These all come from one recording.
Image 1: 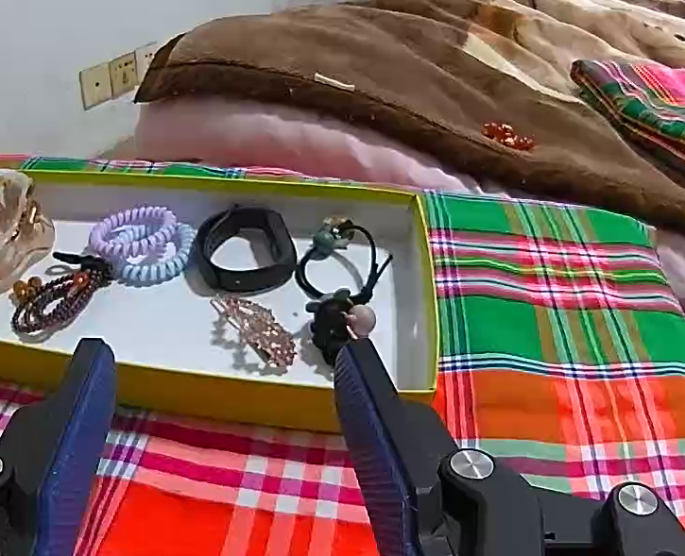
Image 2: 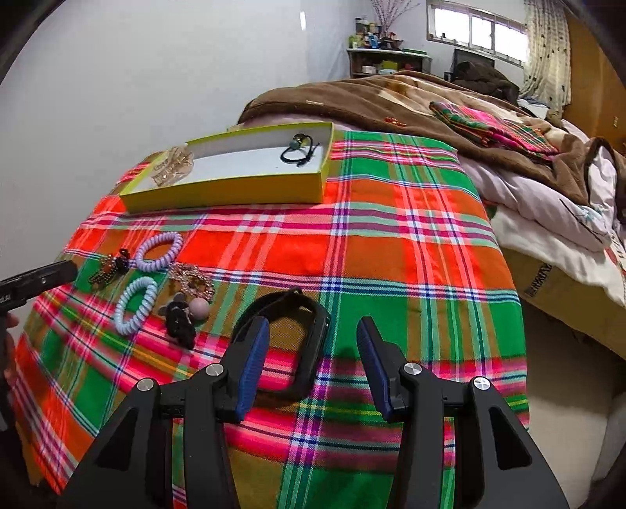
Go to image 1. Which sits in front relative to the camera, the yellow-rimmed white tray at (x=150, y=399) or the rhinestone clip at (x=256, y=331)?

yellow-rimmed white tray

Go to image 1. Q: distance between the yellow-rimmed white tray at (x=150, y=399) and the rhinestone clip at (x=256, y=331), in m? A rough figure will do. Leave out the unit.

0.07

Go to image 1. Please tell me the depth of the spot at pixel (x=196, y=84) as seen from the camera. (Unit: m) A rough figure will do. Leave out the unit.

0.54

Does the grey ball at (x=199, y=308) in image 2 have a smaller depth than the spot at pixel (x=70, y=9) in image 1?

yes

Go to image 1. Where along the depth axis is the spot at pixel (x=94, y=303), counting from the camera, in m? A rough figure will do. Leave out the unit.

0.29

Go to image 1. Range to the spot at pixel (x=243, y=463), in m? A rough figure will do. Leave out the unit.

0.23

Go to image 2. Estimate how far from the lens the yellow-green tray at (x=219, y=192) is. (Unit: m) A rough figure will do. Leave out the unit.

0.22

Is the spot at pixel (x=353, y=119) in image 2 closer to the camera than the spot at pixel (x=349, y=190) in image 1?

no

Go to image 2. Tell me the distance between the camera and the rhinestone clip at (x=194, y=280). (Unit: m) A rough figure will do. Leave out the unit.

0.17

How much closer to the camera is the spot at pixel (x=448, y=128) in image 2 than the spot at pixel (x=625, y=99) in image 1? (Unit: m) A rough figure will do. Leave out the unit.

0.20

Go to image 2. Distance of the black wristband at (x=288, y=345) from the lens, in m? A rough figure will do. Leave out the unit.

0.14

